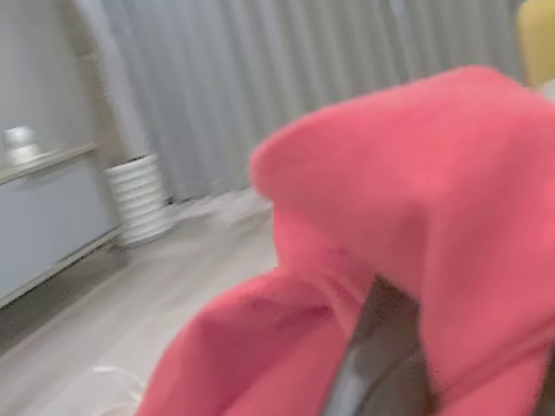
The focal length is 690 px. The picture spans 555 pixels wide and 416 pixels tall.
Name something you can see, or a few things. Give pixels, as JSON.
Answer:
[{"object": "red garment", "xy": [482, 198]}]

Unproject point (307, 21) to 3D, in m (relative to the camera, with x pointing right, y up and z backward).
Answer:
(0.154, 0.958, -3.570)

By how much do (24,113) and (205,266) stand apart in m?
1.064

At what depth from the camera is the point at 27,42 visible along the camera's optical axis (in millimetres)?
3171

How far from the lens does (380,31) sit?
3.474 meters

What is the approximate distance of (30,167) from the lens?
2.503 metres

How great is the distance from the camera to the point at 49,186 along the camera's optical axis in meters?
2.586

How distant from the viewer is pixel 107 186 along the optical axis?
9.563ft

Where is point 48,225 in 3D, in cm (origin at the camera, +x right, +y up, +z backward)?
(-73.2, -5.4, -253.4)

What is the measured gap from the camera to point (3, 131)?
293.4 cm

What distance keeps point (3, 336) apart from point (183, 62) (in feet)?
5.998

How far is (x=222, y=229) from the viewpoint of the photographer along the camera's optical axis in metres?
3.090

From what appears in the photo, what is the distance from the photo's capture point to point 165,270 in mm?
2718
